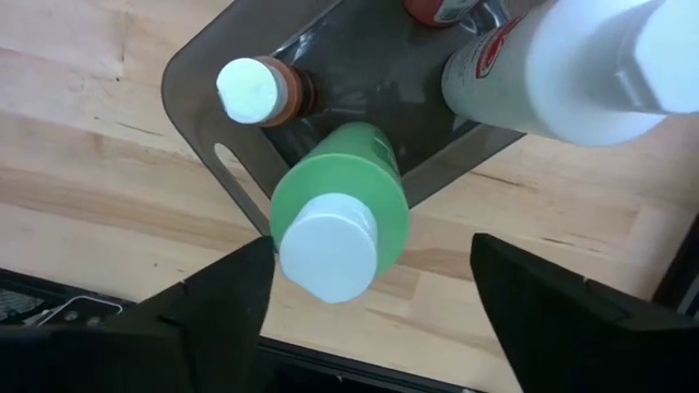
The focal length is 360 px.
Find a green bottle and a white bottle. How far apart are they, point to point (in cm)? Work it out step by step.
Green bottle: pixel (341, 217), depth ~ 10.4 cm
White bottle: pixel (579, 75), depth ~ 10.0 cm
Offset in the image plane ~ 7.9 cm
Depth offset = 10.4 - 10.0 = 0.4 cm
Distance = sqrt(offset in the image plane**2 + depth offset**2) = sqrt(7.9**2 + 0.4**2) = 7.9 cm
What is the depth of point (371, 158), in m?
0.132
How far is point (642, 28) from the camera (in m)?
0.078
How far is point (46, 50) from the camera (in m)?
0.260
